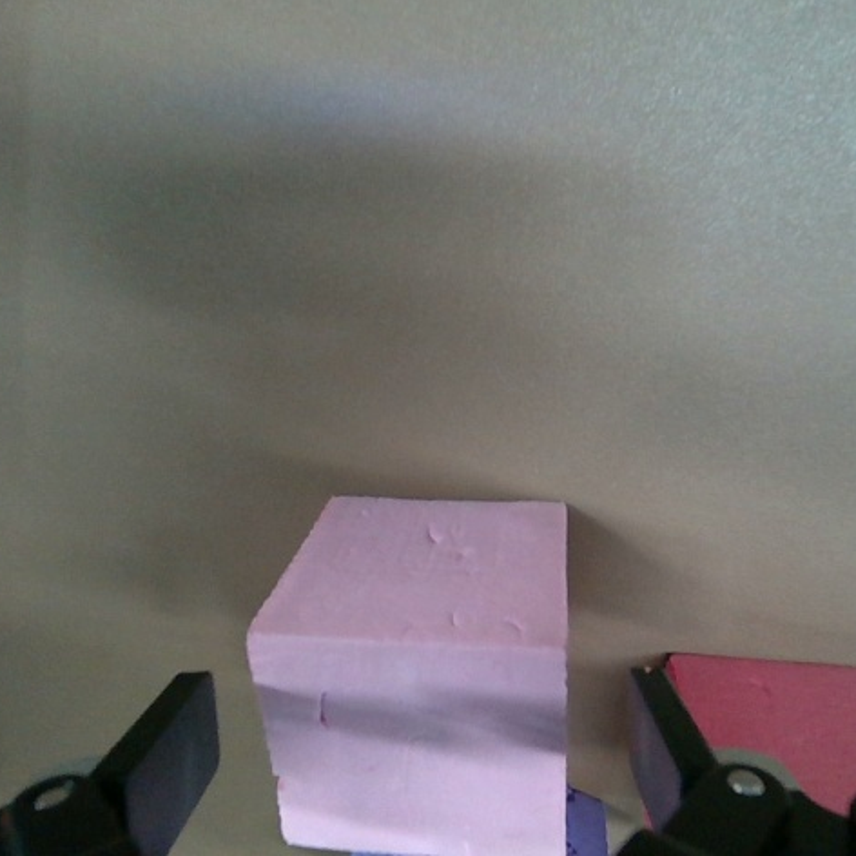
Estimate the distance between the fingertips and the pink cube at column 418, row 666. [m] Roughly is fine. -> Approximately 0.03m.
